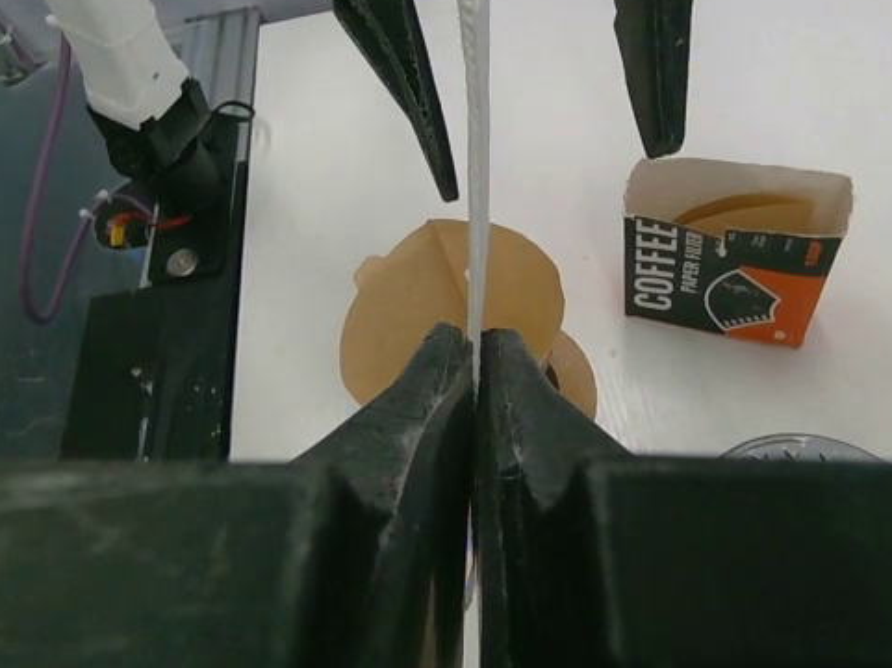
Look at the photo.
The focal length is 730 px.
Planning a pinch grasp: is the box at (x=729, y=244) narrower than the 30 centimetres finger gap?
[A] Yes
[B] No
[A]
